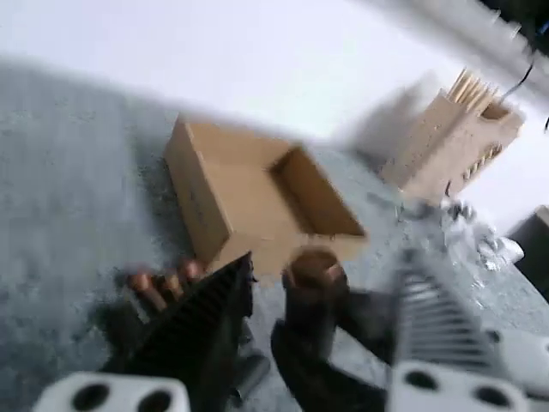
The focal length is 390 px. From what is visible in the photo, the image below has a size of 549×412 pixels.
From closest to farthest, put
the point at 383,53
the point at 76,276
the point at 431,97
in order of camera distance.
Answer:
the point at 76,276 < the point at 383,53 < the point at 431,97

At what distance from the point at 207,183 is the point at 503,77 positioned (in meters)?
0.633

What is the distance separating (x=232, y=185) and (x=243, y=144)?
4.8 cm

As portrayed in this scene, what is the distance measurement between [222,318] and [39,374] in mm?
153

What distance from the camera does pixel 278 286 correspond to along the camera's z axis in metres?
0.330

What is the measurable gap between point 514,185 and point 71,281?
1.062 metres

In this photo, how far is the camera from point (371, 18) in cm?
50.8

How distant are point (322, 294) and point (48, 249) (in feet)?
0.677

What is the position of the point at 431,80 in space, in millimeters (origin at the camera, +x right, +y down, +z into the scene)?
(253, -203, 626)

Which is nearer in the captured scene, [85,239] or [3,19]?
[85,239]

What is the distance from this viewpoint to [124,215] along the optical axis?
1.004 feet

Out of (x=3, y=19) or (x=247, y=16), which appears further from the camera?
(x=247, y=16)

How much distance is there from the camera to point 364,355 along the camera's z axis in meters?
0.318

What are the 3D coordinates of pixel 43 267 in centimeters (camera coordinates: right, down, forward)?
(-14.2, 3.8, 24.0)

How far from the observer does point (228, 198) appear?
38.7cm

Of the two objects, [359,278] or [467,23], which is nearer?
[359,278]

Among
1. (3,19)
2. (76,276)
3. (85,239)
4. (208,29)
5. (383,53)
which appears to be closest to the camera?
(76,276)

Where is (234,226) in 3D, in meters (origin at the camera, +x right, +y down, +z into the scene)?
(-0.037, 0.018, 0.360)

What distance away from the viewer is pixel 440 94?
59.9cm

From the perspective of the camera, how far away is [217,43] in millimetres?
459

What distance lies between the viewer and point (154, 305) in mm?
253

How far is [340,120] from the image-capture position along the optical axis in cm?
62.0

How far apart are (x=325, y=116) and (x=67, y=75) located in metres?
0.354
